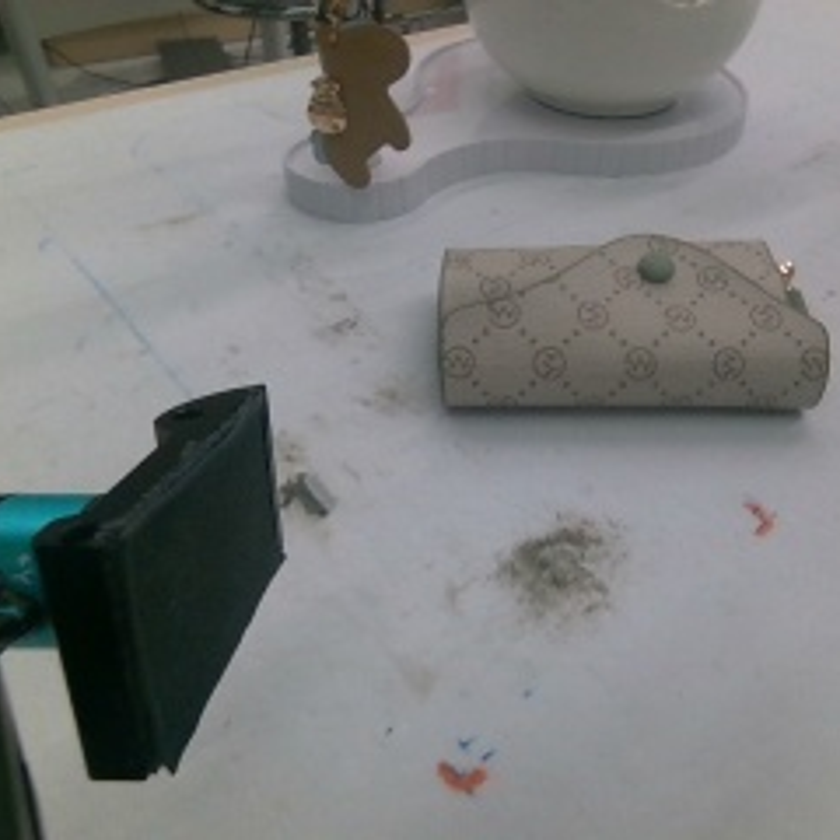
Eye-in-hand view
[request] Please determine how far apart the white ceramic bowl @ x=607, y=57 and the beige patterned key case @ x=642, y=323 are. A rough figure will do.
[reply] roughly 7 inches
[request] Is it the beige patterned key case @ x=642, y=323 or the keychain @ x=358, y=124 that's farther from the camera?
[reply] the keychain
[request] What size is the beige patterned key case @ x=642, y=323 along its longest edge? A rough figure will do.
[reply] roughly 4 inches
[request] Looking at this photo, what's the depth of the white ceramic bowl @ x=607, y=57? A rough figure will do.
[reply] roughly 12 inches
